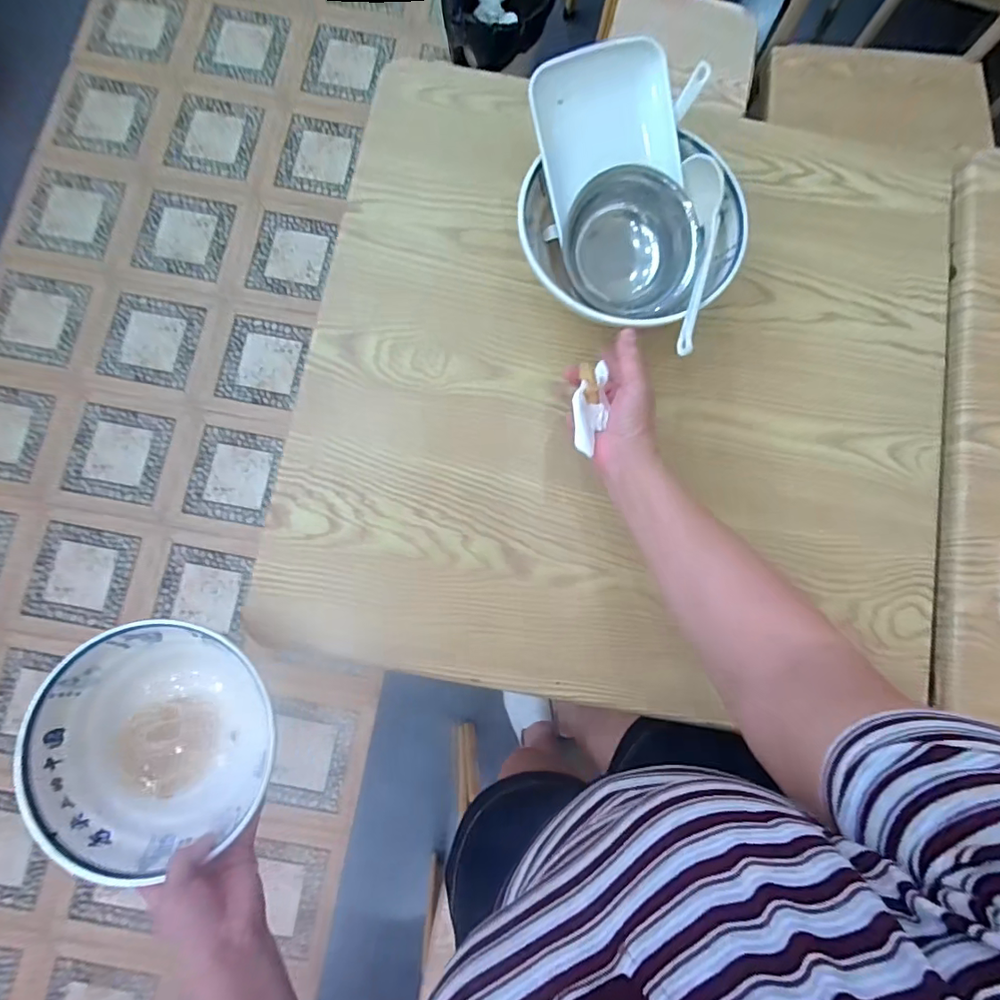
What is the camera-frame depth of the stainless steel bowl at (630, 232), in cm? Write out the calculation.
Edges: (630, 165), (630, 318)
Real span across the view ≈ 14.6 cm
Span in the image = 318 - 165 = 153 px
Focal length ≈ 520 px
Depth = focal length × real span / span in the image = 520 × 14.6 / 153 = 49.6 cm
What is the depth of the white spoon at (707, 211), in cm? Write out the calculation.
Edges: (696, 153), (691, 353)
Real span across the view ≈ 18.6 cm
Span in the image = √((696 - 691)² + (353 - 153)²) = 200 px
Depth = focal length × real span / span in the image = 520 × 18.6 / 200 = 48.4 cm
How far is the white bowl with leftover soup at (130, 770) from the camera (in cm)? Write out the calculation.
Edges: (145, 619), (145, 886)
Real span across the view ≈ 25.2 cm
Span in the image = 886 - 619 = 267 px
Depth = focal length × real span / span in the image = 520 × 25.2 / 267 = 49.1 cm
